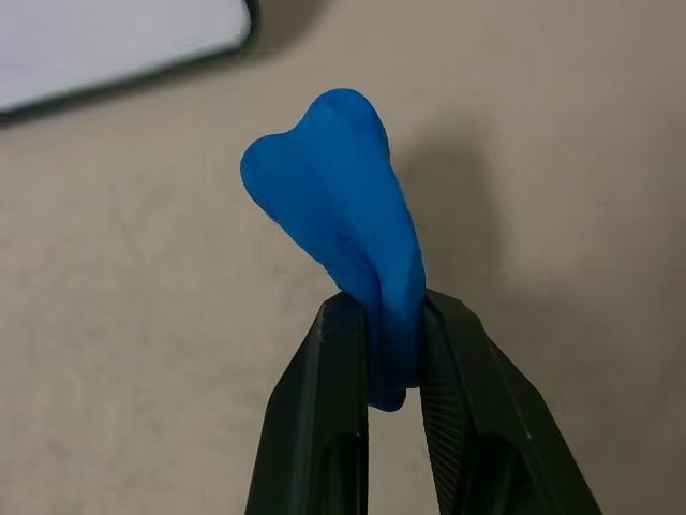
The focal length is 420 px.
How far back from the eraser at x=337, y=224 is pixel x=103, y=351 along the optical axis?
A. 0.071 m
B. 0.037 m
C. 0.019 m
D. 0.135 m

A

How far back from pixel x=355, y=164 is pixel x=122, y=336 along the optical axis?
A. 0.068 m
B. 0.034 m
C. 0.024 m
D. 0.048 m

A

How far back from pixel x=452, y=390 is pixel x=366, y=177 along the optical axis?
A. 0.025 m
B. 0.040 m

A

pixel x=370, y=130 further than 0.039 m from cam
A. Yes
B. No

A

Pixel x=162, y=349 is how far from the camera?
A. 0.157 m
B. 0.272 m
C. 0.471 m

A

